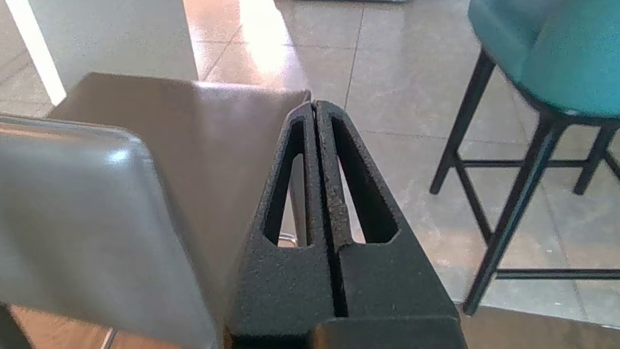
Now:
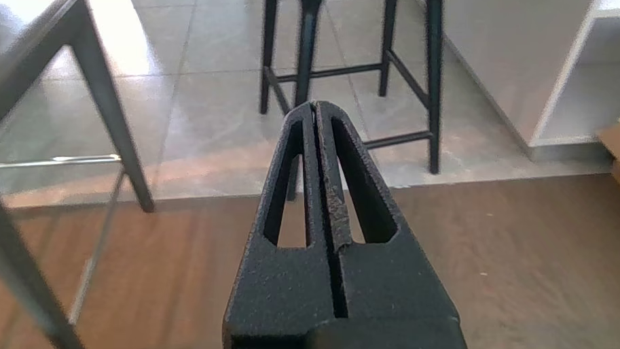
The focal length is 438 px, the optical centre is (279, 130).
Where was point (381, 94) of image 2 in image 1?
[578, 192]
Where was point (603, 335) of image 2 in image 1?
out of view
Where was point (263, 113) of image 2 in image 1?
[435, 193]
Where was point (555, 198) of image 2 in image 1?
out of view
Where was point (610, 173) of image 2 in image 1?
out of view
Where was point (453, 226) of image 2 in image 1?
out of view
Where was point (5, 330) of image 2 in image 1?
out of view
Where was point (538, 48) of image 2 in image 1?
out of view
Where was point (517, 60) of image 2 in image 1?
out of view
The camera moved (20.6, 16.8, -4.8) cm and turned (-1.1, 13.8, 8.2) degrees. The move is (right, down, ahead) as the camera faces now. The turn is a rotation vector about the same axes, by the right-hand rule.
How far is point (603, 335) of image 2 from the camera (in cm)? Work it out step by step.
Same point in image 1: out of view, so can't triangulate
Depth: about 83.3 cm
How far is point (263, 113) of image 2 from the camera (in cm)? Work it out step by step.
Same point in image 1: (435, 193)
Lens distortion: small
Without the rotation = (435, 193) rotated by (1.1, -13.8, -8.2) degrees = (330, 167)
Disparity in x = 330 - 263 = 67 px
Pixels from centre = 330 - 279 = 51 px
Depth = (focal length * move right - pixels from centre * move ahead) / disparity = (438 * 20.6 - 51 * (-4.8)) / 67 = (9022.8 - (-244.8)) / 67 = 9267.6 / 67 = 138.3 cm
